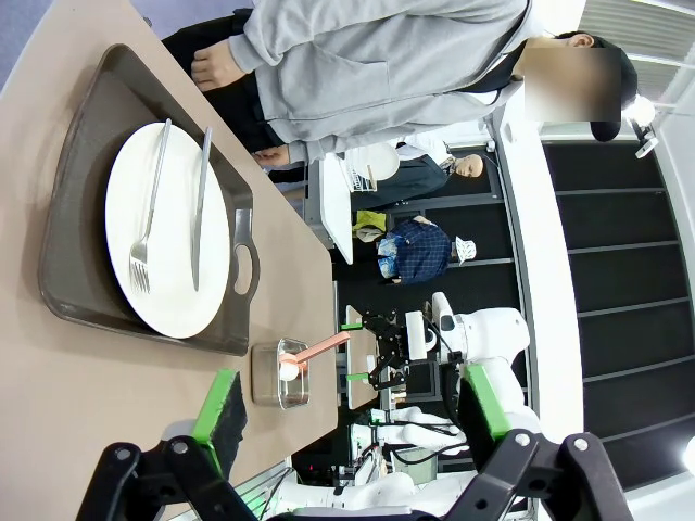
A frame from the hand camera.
What depth does the camera see the point at column 509, row 155 at in m? Roughly is fine.
=> 4.1 m
Judging by depth only, is the point at column 146, row 250 nearer to the viewer than the point at column 204, row 140? Write 1 for yes and 0 for no.
=> 1
which of the point at column 520, row 212 and the point at column 365, row 156 does the camera see from farther away
=> the point at column 520, row 212
How distant is the point at column 146, row 250 from the point at column 204, row 140 in m? Roughly is fine.
=> 0.2 m
Does the point at column 540, row 317 fall at a range of less than 7 m from the camera? Write 1 for yes and 0 for no.
=> 1
Are the camera and the point at column 565, row 317 separated by more than 7 m? Write 1 for yes and 0 for no.
=> 0
